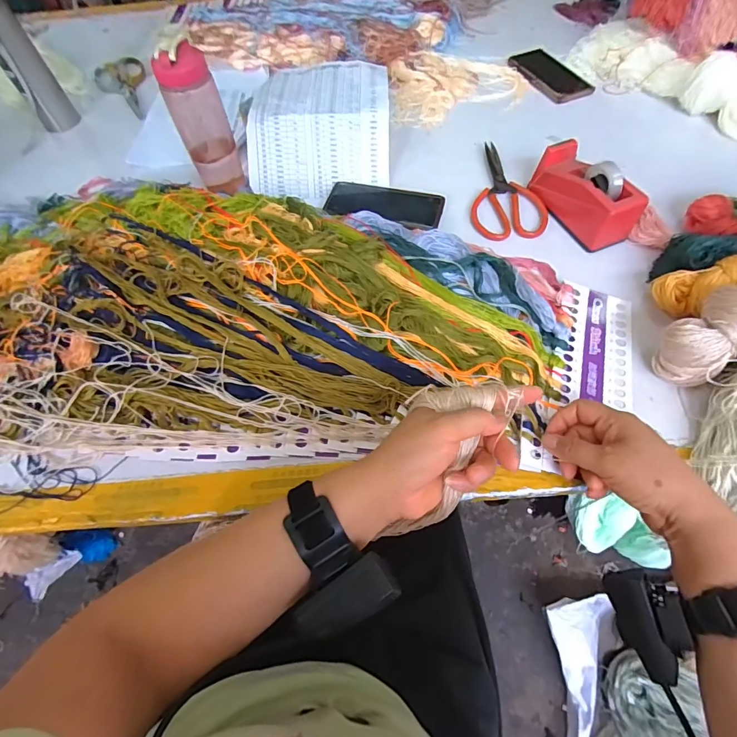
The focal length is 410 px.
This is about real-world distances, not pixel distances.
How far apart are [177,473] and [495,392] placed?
0.33 meters

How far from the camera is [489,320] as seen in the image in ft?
1.51

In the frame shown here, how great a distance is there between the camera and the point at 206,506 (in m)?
0.40

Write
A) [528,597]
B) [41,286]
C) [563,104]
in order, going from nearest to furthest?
[41,286] < [563,104] < [528,597]

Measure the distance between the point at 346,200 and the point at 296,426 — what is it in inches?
13.92

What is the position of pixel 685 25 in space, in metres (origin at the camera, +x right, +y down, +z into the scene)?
(0.522, -0.565, 0.675)

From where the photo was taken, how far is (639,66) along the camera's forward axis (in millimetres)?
705

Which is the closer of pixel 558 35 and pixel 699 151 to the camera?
pixel 699 151

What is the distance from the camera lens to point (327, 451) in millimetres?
418

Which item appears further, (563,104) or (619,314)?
(563,104)

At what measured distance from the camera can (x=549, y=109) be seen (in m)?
0.69

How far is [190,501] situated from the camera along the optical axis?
1.327 ft

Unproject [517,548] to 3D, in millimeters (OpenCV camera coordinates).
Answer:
(352, 424, 969)

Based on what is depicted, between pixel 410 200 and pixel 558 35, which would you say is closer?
pixel 410 200

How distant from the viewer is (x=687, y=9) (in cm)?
66.4

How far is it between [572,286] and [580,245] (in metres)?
0.09

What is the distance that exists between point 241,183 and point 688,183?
66.6cm

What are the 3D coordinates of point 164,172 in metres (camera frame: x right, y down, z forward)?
(-0.322, -0.310, 0.647)

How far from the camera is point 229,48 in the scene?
82.9 centimetres

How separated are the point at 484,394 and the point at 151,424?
342 millimetres

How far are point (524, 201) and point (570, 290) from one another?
170mm

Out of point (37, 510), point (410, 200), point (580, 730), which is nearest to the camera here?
point (37, 510)

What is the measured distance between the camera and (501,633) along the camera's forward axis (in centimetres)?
89.4
